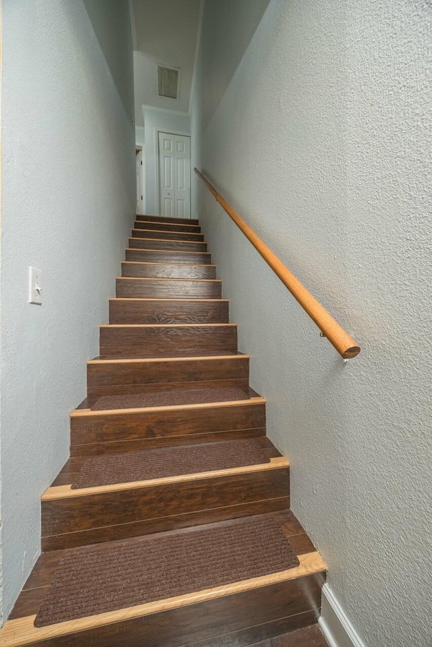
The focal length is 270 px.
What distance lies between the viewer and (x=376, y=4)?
2.32 ft

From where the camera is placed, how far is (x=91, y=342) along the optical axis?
153 centimetres

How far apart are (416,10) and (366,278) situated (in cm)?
58

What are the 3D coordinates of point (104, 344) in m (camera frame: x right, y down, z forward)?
(-0.69, 0.13, 1.69)

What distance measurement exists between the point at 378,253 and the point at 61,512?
1288 millimetres

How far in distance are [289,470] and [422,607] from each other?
1.90 ft

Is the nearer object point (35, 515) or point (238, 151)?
point (35, 515)

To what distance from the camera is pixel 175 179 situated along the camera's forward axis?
5.18m

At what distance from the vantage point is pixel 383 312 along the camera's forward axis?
2.28ft

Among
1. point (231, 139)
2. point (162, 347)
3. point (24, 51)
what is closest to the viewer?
point (24, 51)

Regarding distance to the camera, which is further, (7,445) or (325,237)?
(325,237)

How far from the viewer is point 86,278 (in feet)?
4.74

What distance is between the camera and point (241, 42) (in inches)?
71.2

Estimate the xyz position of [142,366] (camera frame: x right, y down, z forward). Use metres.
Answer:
(-0.40, 0.24, 1.51)

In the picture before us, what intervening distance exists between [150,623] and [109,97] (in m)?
2.84

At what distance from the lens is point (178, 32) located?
3.63 metres

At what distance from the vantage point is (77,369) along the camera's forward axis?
131 centimetres

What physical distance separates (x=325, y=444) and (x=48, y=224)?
1254mm

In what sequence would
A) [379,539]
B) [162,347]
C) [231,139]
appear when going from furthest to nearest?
[231,139] > [162,347] > [379,539]

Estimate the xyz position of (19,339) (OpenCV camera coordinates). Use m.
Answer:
(-0.59, 0.05, 0.82)

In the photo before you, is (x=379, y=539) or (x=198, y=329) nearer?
(x=379, y=539)

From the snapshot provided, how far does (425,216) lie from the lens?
0.59 meters

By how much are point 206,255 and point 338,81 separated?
1.96m
